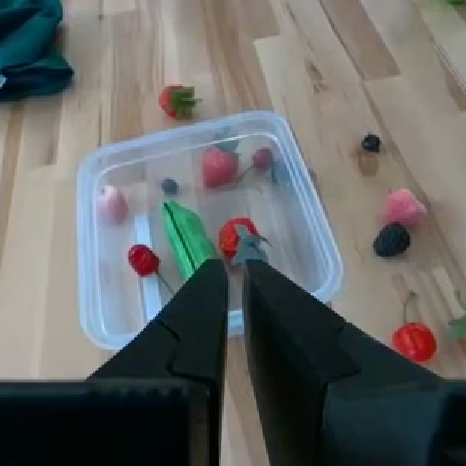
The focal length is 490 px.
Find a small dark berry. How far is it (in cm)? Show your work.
Pixel: (393, 241)
Edges: (378, 255), (405, 228)
Span in the image = √((405 - 378)² + (255 - 228)²) = 38 px
Real span ≈ 2.8 cm
Depth = focal length × real span / span in the image = 490 × 2.8 / 38 = 36.1 cm
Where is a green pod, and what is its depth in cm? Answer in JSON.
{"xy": [191, 245], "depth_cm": 39.0}
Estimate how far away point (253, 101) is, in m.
0.510
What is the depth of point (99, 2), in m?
0.682
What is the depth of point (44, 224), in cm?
45.7
